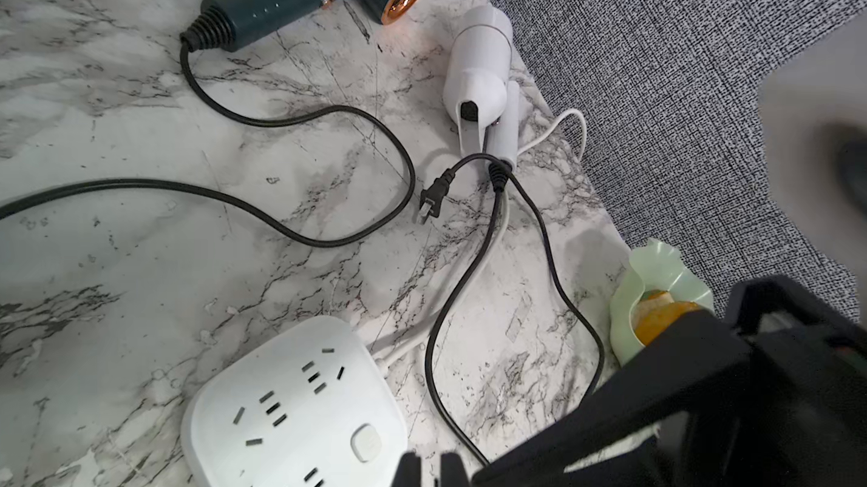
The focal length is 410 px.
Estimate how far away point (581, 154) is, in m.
0.580
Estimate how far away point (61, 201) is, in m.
0.198
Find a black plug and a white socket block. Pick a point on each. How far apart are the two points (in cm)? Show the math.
Black plug: at (434, 195), depth ≈ 33.9 cm
White socket block: at (292, 427), depth ≈ 19.8 cm
Offset in the image plane ≈ 14.2 cm
Depth offset = 33.9 - 19.8 = 14.1 cm
Straight-line distance = √(offset in the image plane² + depth offset²) = √(14.2² + 14.1²) = 20.0 cm
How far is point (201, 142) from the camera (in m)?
0.252
